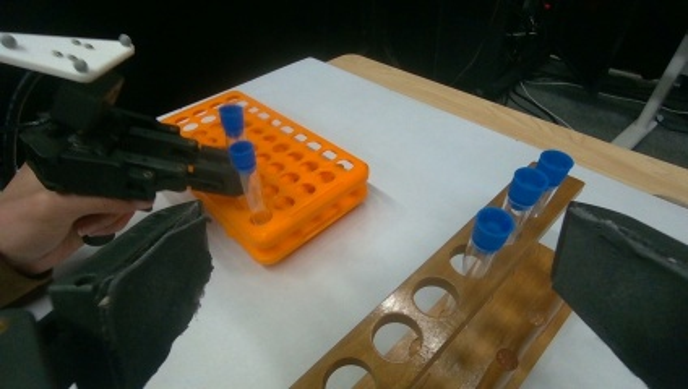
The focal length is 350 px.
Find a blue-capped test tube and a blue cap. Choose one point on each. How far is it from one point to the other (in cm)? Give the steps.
Blue-capped test tube: pixel (242, 149), depth ≈ 23.6 cm
Blue cap: pixel (494, 227), depth ≈ 16.0 cm
Difference across the image ≈ 14.3 cm
Depth difference = 23.6 - 16.0 = 7.6 cm
Straight-line distance = √(difference across the image² + depth difference²) = √(14.3² + 7.6²) = 16.2 cm
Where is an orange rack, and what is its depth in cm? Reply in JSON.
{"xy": [313, 177], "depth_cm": 31.0}
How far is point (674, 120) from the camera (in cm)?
145.3
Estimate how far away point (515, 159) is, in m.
0.38
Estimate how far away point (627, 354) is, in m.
0.07
